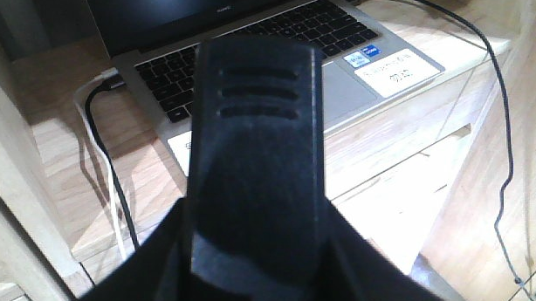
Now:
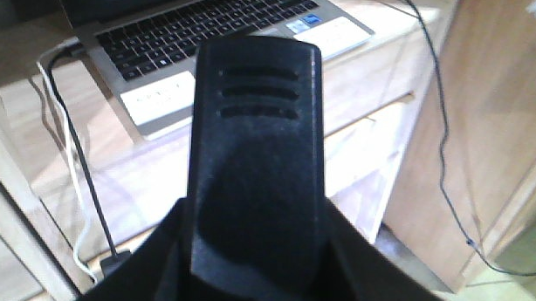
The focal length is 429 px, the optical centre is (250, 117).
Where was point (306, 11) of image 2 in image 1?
[365, 42]
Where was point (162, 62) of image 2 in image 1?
hidden
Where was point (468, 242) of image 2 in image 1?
[516, 280]
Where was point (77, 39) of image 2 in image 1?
[115, 71]
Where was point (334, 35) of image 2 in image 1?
[399, 70]
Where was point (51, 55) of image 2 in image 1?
[88, 89]
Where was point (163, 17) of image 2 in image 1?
hidden
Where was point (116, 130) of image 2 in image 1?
[164, 181]
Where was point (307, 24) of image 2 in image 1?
[368, 57]
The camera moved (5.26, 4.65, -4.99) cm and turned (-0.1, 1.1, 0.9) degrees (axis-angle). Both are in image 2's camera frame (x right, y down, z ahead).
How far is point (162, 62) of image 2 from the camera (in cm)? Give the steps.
In image 1: hidden, so can't triangulate
Estimated depth ≈ 51.1 cm
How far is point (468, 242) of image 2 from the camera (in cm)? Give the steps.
In image 1: (516, 280)
Lens distortion: small
With the camera's turn undone = (516, 280) rotated by (0.1, -1.1, -0.9) degrees = (507, 273)
Shift in x = 507 - 468 = 39 px
Pixels from centre = 507 - 250 = 257 px
Depth = (focal length · move right - pixels from centre · move ahead) / shift = (429 · 5.26 - 257 · (-4.99)) / 39 = (2256.54 - (-1282.43)) / 39 = 3538.97 / 39 = 90.7 cm
